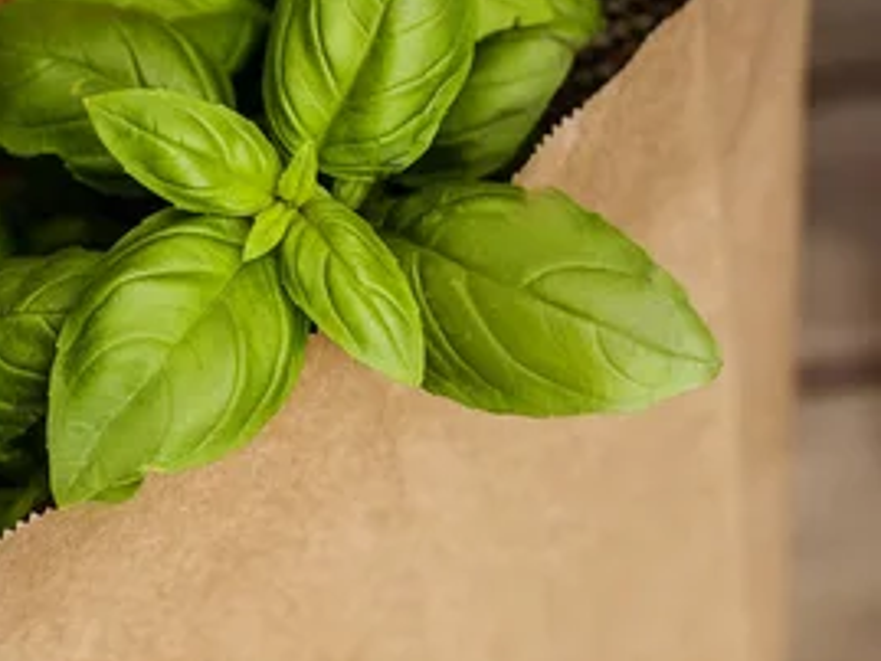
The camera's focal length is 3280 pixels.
1. Width across the green leaf at (542,305), please. Report lengths in meters.
0.049 meters.
2. Find the distance between the bunch of basil and the camera. Report lengths in meters.
0.736 meters.
